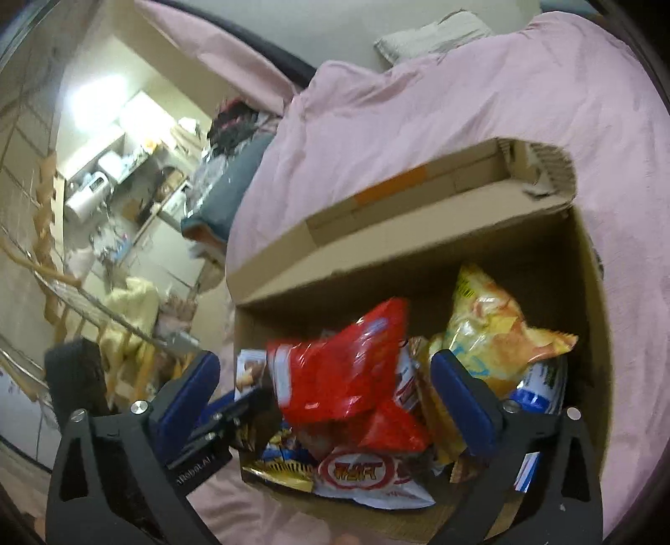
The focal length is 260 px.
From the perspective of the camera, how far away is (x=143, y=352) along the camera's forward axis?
1497mm

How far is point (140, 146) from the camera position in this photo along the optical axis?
2.218 metres

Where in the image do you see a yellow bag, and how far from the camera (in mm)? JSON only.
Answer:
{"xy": [494, 331], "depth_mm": 100}

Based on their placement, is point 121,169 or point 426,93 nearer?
point 426,93

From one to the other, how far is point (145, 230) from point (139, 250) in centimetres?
23.2

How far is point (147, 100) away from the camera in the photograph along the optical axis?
1973 millimetres

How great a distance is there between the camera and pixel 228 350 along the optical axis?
0.434 m

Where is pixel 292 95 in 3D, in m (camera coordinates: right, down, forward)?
(-0.128, -0.723, 0.827)

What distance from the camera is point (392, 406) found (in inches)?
5.27

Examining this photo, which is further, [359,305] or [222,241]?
[222,241]

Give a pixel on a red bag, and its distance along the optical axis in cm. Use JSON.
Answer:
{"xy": [339, 369], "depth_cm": 14.5}

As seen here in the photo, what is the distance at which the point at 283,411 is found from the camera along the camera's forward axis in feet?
0.509

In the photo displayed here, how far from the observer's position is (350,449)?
155 millimetres

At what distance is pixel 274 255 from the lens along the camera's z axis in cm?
30.5

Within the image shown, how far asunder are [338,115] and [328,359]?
2.578ft

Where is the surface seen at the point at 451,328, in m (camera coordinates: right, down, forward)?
(0.068, 0.026, 0.125)

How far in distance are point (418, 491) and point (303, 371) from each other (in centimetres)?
11.9

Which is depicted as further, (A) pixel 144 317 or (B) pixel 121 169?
(B) pixel 121 169

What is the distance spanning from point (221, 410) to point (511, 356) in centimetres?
17.2
